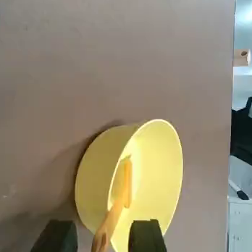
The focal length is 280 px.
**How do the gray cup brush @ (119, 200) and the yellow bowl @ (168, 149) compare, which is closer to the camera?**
the gray cup brush

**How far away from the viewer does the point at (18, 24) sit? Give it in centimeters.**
17.0 cm

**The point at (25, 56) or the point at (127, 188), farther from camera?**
the point at (127, 188)

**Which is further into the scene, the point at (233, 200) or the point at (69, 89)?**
the point at (233, 200)

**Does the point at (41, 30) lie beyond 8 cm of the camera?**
yes

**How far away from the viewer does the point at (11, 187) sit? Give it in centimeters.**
17.3 cm

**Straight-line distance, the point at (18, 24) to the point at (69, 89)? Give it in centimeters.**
5.5 cm

